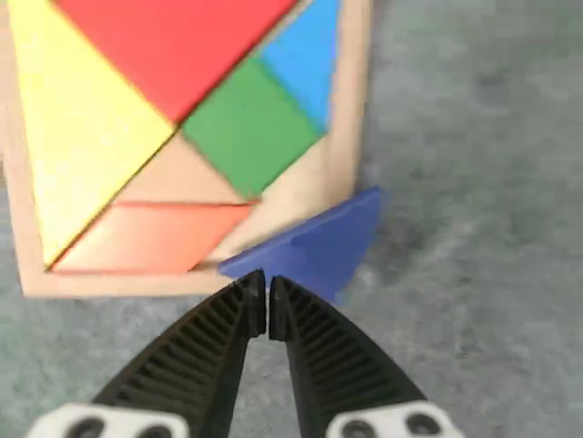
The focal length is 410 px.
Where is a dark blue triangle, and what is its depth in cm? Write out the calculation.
Location: (313, 242)
Edge pixels: (296, 226), (334, 301)
Size in the image = sqrt((334 - 296)**2 + (301 - 226)**2) = 84 px
True size ~ 3.7 cm
Distance from the camera = focal length * true size / size in the image = 410 * 3.7 / 84 = 18.1 cm
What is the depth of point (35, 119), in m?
0.151
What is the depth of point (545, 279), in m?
0.181
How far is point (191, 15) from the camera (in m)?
0.144
